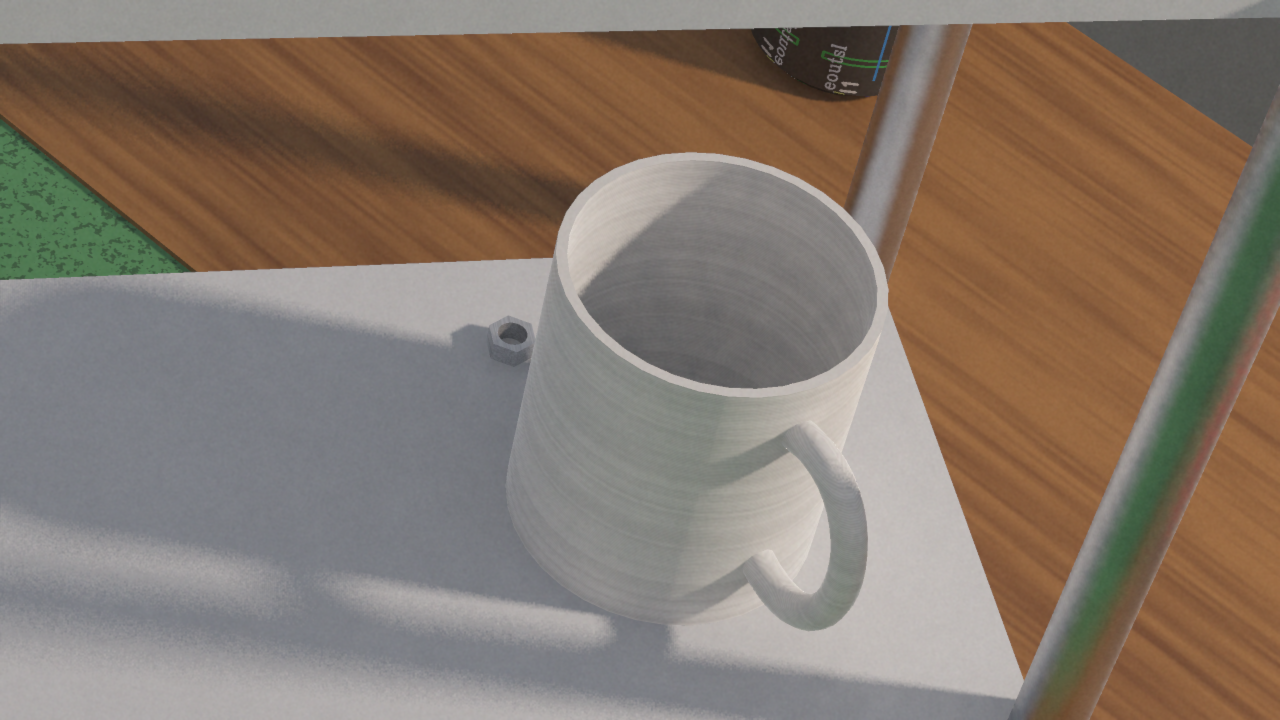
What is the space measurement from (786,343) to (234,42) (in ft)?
0.770

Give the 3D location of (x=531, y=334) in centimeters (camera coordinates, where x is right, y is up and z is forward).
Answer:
(-3.2, 0.8, 94.3)

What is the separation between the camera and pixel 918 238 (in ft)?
3.375

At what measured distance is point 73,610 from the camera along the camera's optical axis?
855mm

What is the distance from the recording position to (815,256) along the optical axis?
2.904ft

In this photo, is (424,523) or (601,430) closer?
(601,430)

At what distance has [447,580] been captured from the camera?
0.884 meters

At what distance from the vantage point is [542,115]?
1.038m

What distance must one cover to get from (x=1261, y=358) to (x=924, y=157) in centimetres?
13.8

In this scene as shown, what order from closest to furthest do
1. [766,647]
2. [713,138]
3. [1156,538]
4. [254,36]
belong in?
[254,36] → [1156,538] → [766,647] → [713,138]

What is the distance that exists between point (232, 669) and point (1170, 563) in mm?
286

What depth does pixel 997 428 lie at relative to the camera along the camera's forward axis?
978 mm

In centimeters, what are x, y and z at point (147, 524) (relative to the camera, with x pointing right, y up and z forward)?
(-13.5, -4.5, 87.9)

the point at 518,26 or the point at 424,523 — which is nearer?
the point at 518,26

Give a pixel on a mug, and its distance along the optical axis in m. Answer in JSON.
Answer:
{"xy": [681, 455], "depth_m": 0.835}

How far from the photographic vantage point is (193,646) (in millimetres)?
854

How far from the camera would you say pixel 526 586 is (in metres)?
0.887

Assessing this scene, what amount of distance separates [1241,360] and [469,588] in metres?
0.236
